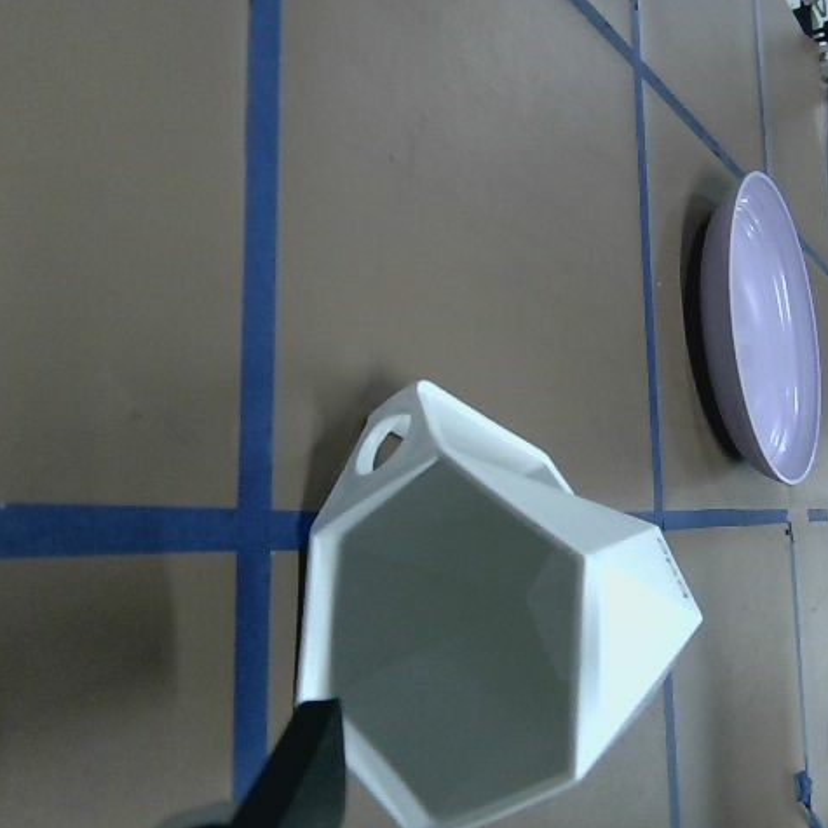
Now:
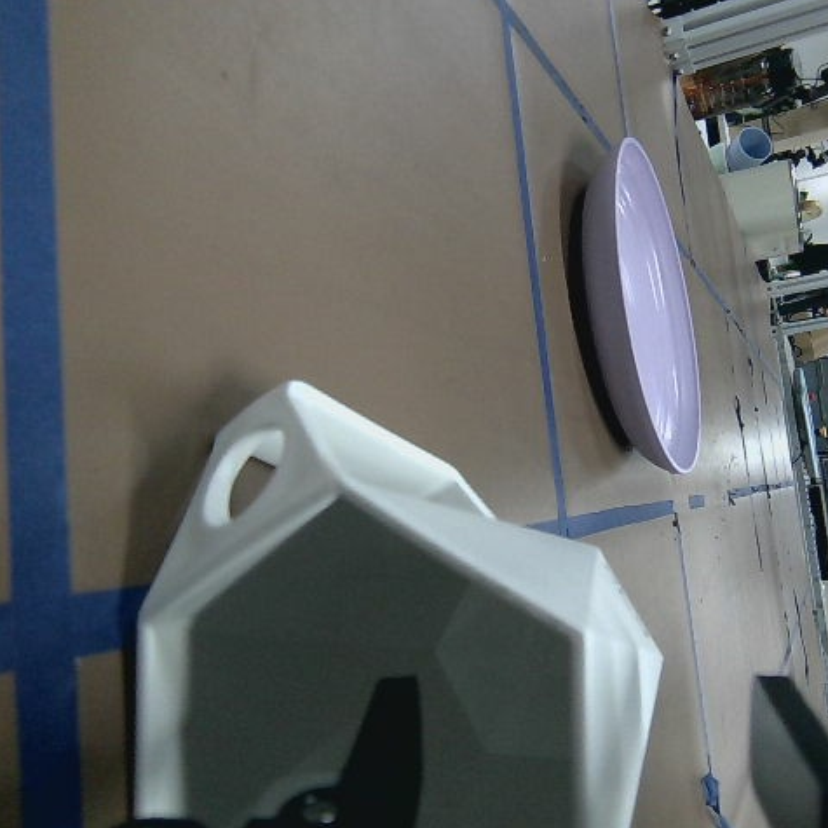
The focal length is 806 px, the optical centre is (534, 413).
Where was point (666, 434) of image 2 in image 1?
[781, 447]
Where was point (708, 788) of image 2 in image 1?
[801, 785]
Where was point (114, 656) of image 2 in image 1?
[293, 554]
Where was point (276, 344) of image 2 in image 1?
[416, 353]
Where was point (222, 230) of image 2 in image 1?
[383, 271]
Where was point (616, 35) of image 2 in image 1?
[762, 68]
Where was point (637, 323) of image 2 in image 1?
[757, 341]
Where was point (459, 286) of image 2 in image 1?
[572, 309]
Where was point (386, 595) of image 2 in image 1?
[463, 527]
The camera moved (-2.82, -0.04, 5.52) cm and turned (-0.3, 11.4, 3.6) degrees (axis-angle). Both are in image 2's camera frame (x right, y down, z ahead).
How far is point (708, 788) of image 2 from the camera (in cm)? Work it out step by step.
Match in image 1: (801, 785)
Lens distortion: small
With the camera's turn undone = (801, 785) rotated by (0.3, -11.4, -3.6) degrees = (653, 751)
Disparity in x = 653 − 708 = -55 px
Pixels from centre = 653 − 534 = 119 px
Depth = (focal length × move right − pixels from centre × move ahead) / disparity = (806 × (-2.82) − 119 × 5.52) / (-55) = (-2272.92 − 656.88) / (-55) = -2929.8 / (-55) = 53.3 cm
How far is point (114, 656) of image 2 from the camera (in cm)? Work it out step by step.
Match in image 1: (293, 554)
Lens distortion: small
With the camera's turn undone = (293, 554) rotated by (0.3, -11.4, -3.6) degrees = (115, 583)
Disparity in y = 583 − 656 = -73 px
Pixels from centre = 583 − 413 = 170 px
Depth = (focal length × move down − pixels from centre × move ahead) / disparity = (806 × (-0.04) − 170 × 5.52) / (-73) = (-32.24 − 938.4) / (-73) = -970.64 / (-73) = 13.3 cm
